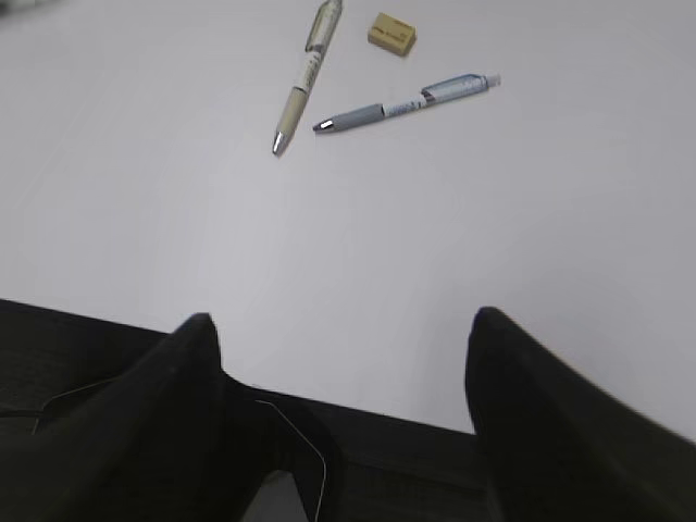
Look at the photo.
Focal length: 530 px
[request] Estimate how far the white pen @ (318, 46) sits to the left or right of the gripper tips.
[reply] left 0.5 in
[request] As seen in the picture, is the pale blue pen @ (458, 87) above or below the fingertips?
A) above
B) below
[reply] A)
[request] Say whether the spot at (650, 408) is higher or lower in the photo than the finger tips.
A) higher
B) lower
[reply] B)
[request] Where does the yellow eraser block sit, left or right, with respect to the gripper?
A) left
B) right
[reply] B)
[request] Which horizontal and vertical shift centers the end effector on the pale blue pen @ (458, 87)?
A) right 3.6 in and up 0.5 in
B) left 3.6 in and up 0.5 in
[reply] A)
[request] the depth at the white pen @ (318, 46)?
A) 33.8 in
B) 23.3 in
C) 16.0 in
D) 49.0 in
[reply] C)
